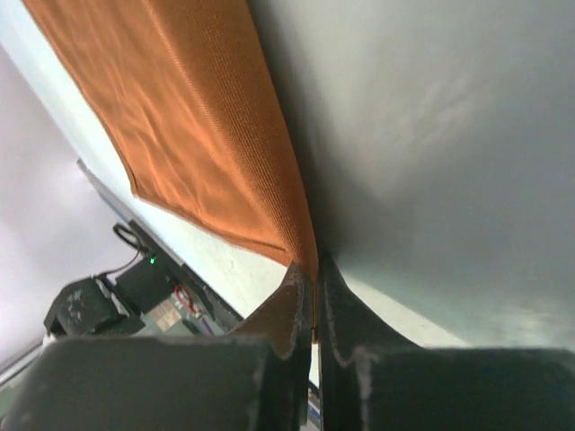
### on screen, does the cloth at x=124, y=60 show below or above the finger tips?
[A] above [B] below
[A] above

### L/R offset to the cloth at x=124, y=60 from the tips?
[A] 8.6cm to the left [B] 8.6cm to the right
[A] 8.6cm to the left

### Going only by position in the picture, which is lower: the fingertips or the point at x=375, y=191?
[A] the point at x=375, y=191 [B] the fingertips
[B] the fingertips

